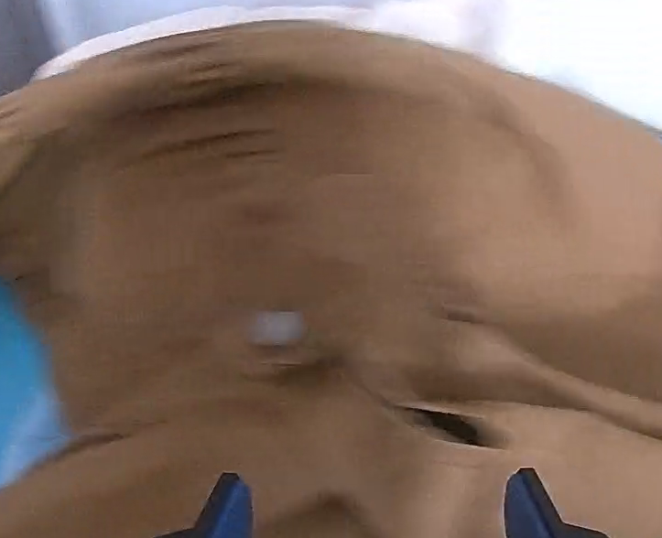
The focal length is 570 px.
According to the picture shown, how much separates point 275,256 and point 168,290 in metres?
0.050

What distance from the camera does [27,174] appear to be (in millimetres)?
243

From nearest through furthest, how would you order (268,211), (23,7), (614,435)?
(614,435) < (268,211) < (23,7)

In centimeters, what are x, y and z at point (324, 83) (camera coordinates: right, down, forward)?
(-0.4, -7.6, 22.5)

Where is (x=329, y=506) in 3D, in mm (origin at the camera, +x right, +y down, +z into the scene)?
(-2, 82, 186)

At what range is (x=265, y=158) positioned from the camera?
23.2cm

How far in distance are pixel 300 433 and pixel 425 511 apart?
56 mm

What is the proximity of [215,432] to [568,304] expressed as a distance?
0.484 feet

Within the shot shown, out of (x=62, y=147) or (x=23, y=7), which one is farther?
(x=23, y=7)

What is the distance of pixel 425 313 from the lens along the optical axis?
21.6 cm

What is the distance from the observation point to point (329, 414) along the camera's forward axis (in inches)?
8.07

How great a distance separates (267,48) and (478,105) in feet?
0.287

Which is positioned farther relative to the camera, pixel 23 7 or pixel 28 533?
pixel 23 7

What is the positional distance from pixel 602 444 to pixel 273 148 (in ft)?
0.553

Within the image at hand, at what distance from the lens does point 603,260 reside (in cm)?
21.6

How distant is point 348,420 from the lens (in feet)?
0.657

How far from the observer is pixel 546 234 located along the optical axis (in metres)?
0.216

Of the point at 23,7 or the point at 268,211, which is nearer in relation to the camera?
the point at 268,211

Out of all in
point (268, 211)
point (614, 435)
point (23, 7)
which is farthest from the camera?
point (23, 7)

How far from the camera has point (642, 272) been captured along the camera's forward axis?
217 millimetres

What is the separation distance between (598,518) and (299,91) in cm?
19.5

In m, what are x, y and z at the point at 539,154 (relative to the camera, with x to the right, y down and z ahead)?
(0.082, -0.048, 0.215)

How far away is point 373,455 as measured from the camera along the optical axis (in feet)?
0.616
